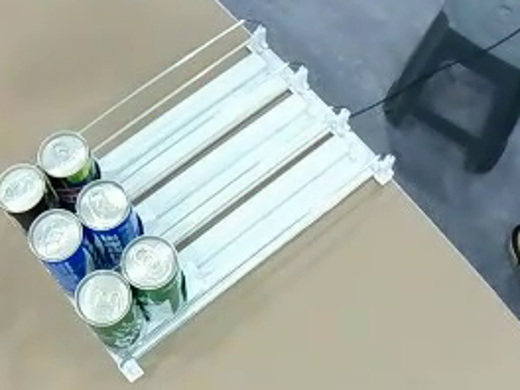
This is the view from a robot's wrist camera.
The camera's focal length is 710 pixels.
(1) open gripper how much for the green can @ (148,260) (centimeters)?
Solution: Best guess: 4.6 centimeters.
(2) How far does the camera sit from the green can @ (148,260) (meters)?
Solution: Its depth is about 0.637 meters.
